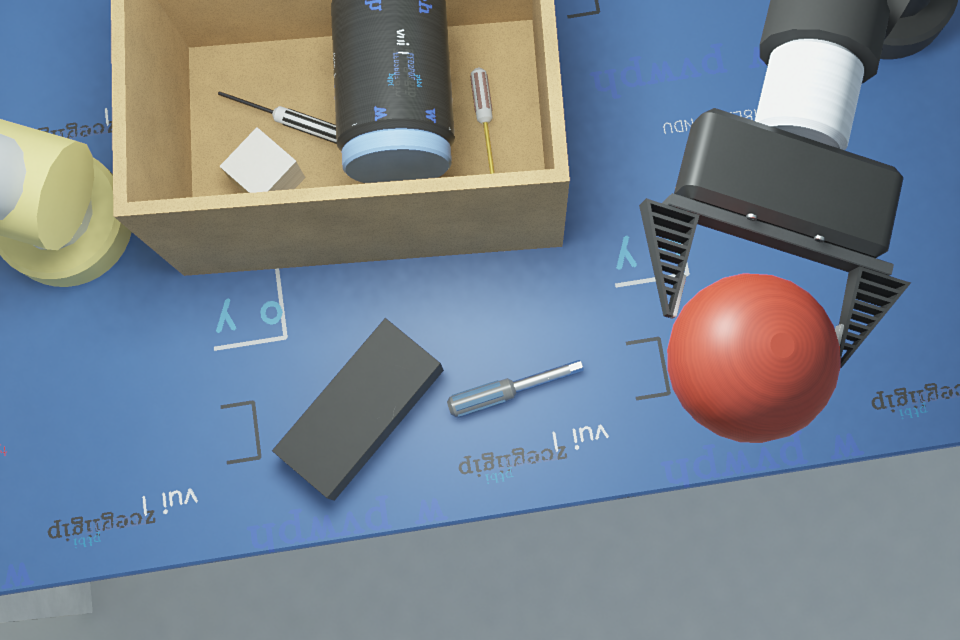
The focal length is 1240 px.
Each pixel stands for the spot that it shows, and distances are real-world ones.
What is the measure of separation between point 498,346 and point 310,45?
293 mm

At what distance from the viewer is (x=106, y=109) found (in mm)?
1010

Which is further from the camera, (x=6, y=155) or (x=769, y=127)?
(x=6, y=155)

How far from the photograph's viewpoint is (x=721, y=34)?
1.00 m

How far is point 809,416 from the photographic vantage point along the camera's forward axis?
1.802 feet

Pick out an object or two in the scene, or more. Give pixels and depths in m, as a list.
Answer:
- screwdriver [295, 120]: 0.985 m

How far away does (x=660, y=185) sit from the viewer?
980 millimetres

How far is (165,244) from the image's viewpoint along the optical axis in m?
0.89

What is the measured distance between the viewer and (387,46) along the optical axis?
0.85m

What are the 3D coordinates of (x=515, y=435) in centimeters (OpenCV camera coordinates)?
(2.7, 8.8, 94.6)

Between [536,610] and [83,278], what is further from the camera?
[536,610]

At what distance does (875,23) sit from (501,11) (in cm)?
44.8

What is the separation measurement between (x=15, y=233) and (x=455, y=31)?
0.38m

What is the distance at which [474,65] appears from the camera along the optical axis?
1.00 m

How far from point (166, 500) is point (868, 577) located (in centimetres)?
116.7

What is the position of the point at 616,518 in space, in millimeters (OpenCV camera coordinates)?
(198, 288, 1799)

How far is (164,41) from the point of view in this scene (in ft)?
3.08

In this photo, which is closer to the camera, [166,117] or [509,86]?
[166,117]
